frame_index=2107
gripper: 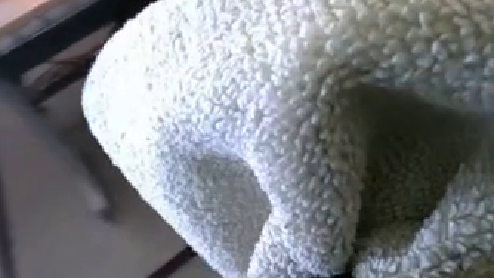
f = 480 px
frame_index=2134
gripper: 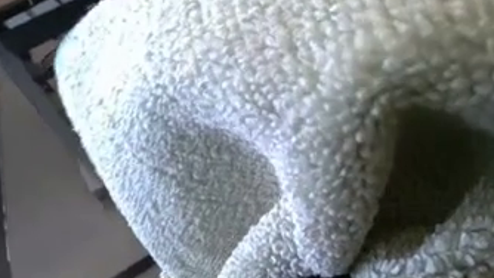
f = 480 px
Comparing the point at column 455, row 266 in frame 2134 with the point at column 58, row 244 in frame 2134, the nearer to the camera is the point at column 455, row 266 in frame 2134.
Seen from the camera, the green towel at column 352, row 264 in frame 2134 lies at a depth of 8.8 centimetres.
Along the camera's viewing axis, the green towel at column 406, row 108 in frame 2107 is 8.3 centimetres out.
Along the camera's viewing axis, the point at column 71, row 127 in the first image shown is 293.7 centimetres out.
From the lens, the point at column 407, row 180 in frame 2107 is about 9.1 centimetres away.
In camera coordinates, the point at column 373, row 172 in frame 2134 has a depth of 8.1 centimetres.
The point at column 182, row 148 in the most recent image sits 10.6 centimetres from the camera.
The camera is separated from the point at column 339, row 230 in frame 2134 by 8.4 centimetres.
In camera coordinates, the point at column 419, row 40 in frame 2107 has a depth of 7.3 centimetres.
